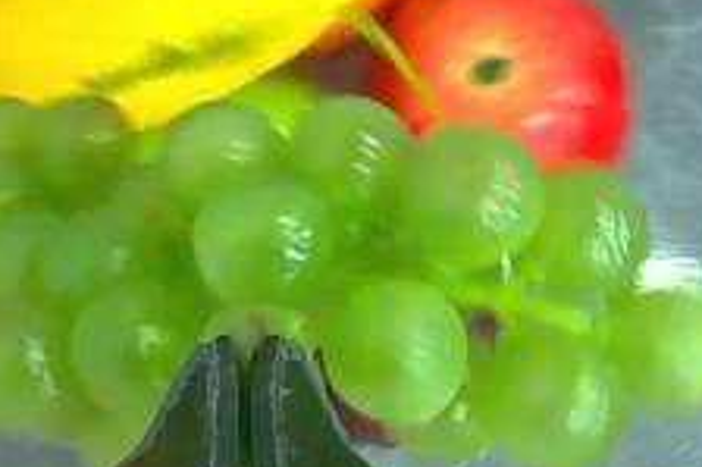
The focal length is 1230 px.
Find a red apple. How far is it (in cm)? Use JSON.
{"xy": [512, 45], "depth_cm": 33.1}
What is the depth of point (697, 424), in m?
0.442
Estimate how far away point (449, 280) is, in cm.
16.2
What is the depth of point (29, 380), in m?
0.183
